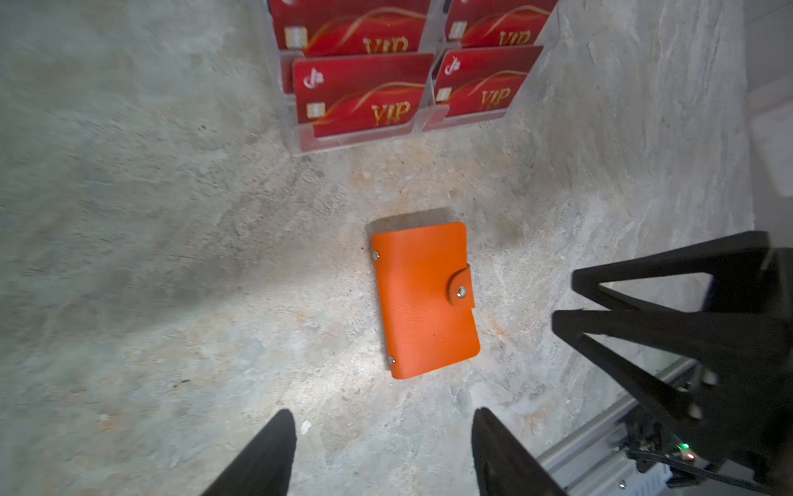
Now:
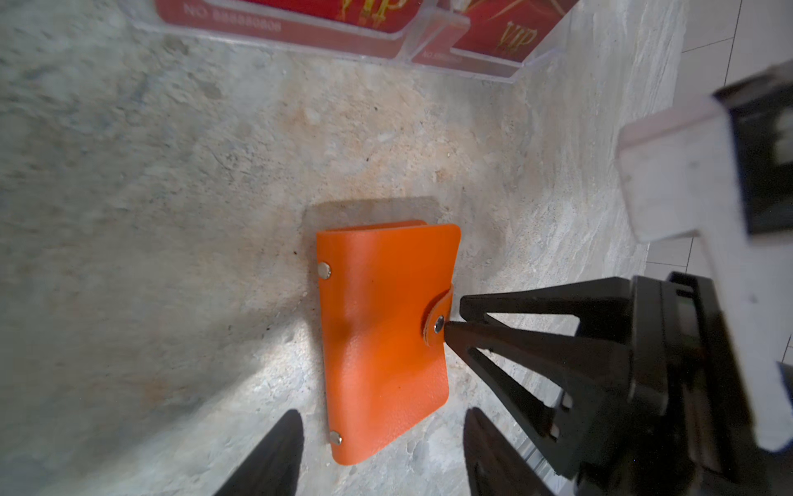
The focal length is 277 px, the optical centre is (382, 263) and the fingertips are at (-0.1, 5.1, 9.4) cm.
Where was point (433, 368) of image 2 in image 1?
[459, 323]
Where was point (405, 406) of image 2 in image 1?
[441, 350]
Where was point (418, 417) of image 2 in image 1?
[453, 360]
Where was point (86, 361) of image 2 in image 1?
[276, 298]
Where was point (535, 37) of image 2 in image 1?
[510, 91]
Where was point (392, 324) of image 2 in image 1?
[424, 289]
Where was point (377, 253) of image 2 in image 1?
[407, 244]
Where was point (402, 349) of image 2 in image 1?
[433, 308]
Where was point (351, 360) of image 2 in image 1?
[397, 311]
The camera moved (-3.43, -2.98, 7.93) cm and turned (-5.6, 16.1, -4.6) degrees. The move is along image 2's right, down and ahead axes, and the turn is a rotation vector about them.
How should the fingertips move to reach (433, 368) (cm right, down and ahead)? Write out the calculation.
Same point in image 1: (459, 323)
Lens distortion: small
Without the rotation = (459, 323) rotated by (5.6, -16.1, 4.6) degrees = (375, 296)
Shift in y = 296 - 368 = -72 px
Pixels from centre = 296 - 263 = 33 px
Depth = (focal length × move down - pixels from centre × move ahead) / shift = (277 × (-2.98) - 33 × 7.93) / (-72) = (-825.46 - 261.69) / (-72) = -1087.15 / (-72) = 15.1 cm
Right of the camera ≈ 2.8 cm
Down from the camera ≈ 5.3 cm
Offset = (right, down, depth) - fingertips = (2.8, 5.3, 15.1) - (-0.1, 5.1, 9.4) = (2.9, 0.2, 5.7) cm
Between the fingers? no
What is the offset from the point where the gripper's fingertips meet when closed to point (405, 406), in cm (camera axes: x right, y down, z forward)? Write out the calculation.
Same point in image 1: (441, 350)
Lens distortion: small
Without the rotation = (441, 350) rotated by (5.6, -16.1, 4.6) degrees = (356, 321)
Shift in y = 321 - 406 = -85 px
Pixels from centre = 321 - 263 = 58 px
Depth = (focal length × move down - pixels from centre × move ahead) / shift = (277 × (-2.98) - 58 × 7.93) / (-85) = (-825.46 - 459.94) / (-85) = -1285.4 / (-85) = 15.1 cm
Right of the camera ≈ 1.3 cm
Down from the camera ≈ 7.2 cm
Offset = (right, down, depth) - fingertips = (1.3, 7.2, 15.1) - (-0.1, 5.1, 9.4) = (1.4, 2.1, 5.7) cm
Between the fingers? no
